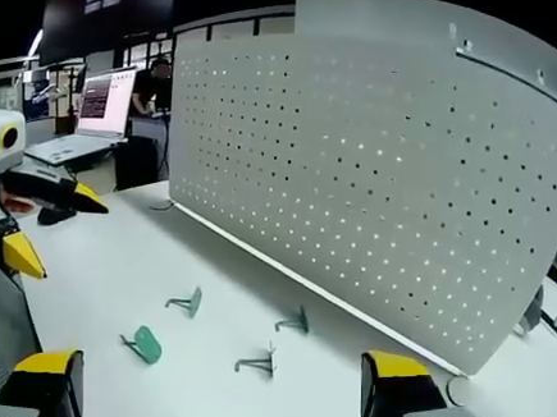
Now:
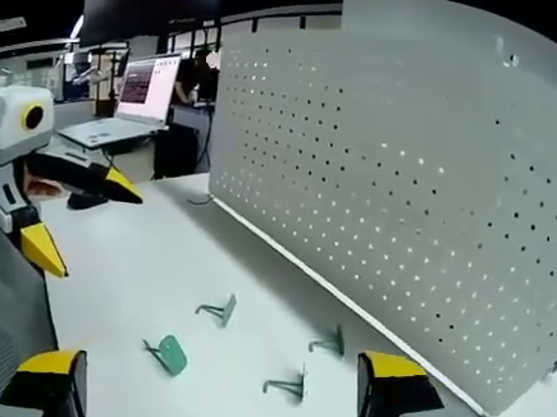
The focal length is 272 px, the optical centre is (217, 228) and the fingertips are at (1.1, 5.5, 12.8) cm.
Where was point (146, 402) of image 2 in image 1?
[126, 390]
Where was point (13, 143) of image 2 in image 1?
out of view
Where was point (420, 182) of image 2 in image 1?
[379, 172]
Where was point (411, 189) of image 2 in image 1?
[370, 179]
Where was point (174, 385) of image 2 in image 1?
[151, 373]
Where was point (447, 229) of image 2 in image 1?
[408, 212]
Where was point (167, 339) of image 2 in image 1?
[141, 330]
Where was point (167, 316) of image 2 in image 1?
[140, 312]
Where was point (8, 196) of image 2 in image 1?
out of view
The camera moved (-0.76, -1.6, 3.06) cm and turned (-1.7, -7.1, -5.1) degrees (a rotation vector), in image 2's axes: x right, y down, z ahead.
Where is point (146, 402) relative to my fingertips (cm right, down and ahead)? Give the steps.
Same point in image 1: (126, 390)
Lens distortion: too large to triangulate
Depth by eye: about 21.6 cm
Right of the camera: about -6.8 cm
Down from the camera: about 16.8 cm
Offset = (right, down, depth) - fingertips = (-6.8, 16.8, 21.6) - (1.1, 5.5, 12.8) = (-7.9, 11.3, 8.8) cm
If I closed now, would that point be between the fingertips? no
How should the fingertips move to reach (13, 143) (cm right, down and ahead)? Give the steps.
Same point in image 1: out of view, so can't triangulate
Depth by eye: about 18.0 cm
Right of the camera: about -17.9 cm
Down from the camera: about -7.4 cm
Offset = (right, down, depth) - fingertips = (-17.9, -7.4, 18.0) - (1.1, 5.5, 12.8) = (-19.0, -12.9, 5.2) cm
If I closed now, would that point be between the fingertips? no
